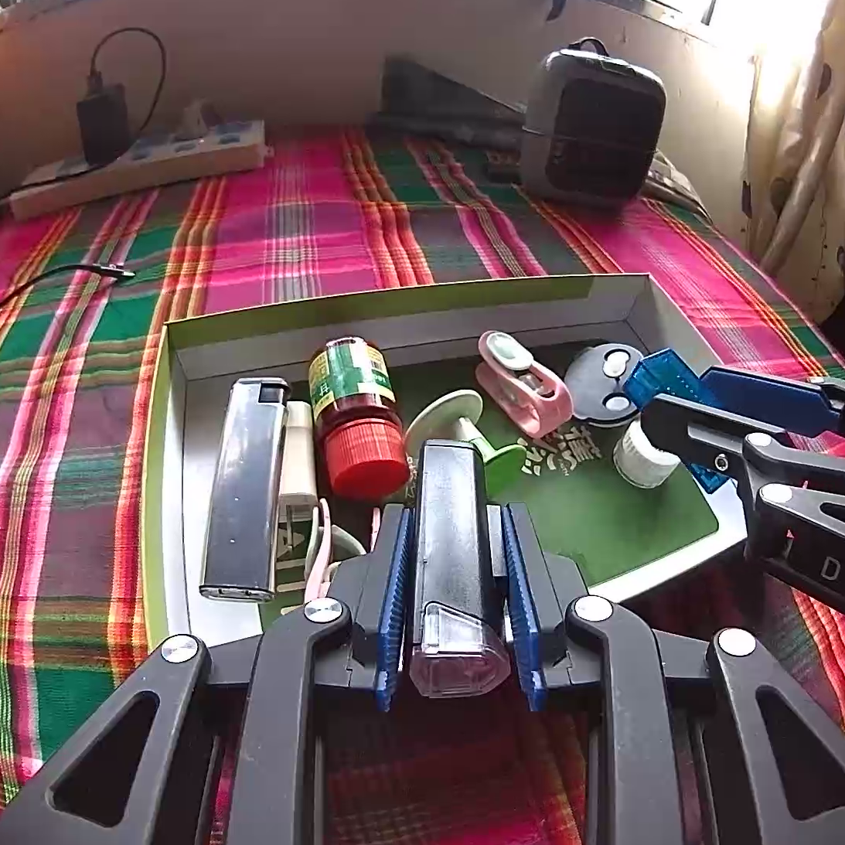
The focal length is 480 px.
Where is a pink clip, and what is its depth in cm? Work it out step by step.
Position in the image: (530, 395)
Edge pixels: (479, 339), (561, 425)
Span in pixels = sqrt((561 - 479)^2 + (425 - 339)^2) = 119 px
Real span: about 5.1 cm
Distance = focal length * real span / span in pixels = 480 * 5.1 / 119 = 20.6 cm
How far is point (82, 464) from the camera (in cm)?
15.7
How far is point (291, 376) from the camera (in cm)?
20.4
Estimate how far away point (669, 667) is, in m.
0.064
